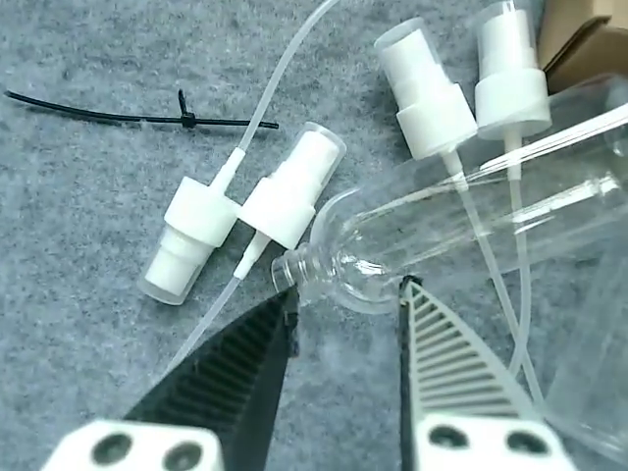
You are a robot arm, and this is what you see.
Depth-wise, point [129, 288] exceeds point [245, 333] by 5.7 cm.
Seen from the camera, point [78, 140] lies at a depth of 17.6 cm.
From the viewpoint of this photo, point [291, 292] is 13.3 cm away.
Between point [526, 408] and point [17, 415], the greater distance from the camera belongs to point [17, 415].
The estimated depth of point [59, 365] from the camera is 17.0 cm.
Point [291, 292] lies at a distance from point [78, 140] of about 11.1 cm.
